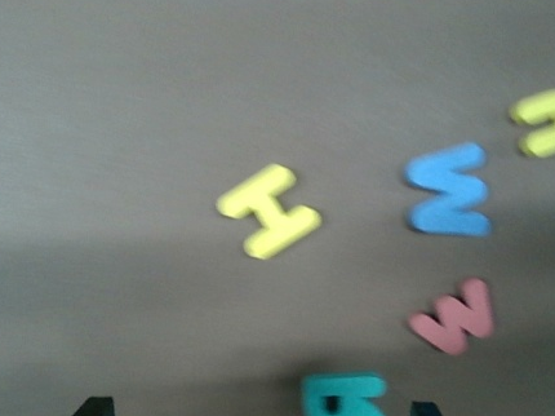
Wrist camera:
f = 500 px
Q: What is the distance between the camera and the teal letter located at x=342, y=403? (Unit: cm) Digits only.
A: 20.7
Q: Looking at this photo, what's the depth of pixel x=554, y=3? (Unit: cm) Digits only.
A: 21.1
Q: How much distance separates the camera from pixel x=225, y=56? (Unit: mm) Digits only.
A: 211
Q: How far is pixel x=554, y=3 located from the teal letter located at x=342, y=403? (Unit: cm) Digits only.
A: 19.1
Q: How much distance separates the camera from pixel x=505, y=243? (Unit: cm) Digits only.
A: 21.3
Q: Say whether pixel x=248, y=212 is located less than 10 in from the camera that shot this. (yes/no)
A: yes
